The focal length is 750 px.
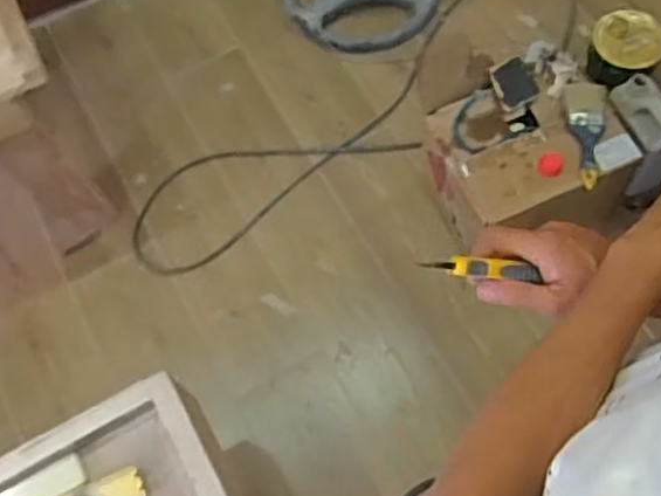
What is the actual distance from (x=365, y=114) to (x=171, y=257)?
583mm

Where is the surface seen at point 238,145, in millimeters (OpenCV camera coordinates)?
(-221, -247, 1818)

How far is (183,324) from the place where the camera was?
63.76 inches

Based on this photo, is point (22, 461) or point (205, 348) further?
point (205, 348)

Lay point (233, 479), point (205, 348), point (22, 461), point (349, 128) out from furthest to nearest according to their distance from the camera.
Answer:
point (349, 128)
point (205, 348)
point (233, 479)
point (22, 461)

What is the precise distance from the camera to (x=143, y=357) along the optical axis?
160.3cm

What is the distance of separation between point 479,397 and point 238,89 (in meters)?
0.958

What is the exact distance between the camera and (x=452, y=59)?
1507mm

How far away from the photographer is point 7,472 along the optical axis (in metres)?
1.090

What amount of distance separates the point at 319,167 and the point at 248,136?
0.206 meters

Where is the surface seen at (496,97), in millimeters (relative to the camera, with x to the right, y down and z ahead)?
(347, -314, 1534)

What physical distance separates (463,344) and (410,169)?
435mm

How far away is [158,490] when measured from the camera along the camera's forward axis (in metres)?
1.115

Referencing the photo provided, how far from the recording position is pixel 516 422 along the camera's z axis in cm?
43.9

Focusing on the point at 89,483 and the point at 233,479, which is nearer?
the point at 89,483

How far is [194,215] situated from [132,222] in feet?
0.517

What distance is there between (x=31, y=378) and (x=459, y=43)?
1.125 meters

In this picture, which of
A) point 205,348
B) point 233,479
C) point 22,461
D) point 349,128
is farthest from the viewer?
point 349,128

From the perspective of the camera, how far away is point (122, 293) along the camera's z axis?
165.7cm

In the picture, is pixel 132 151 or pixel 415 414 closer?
pixel 415 414

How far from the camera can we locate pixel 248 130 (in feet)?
6.021

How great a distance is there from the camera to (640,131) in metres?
1.586

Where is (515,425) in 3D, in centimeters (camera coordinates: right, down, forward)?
(11.0, 10.6, 43.8)
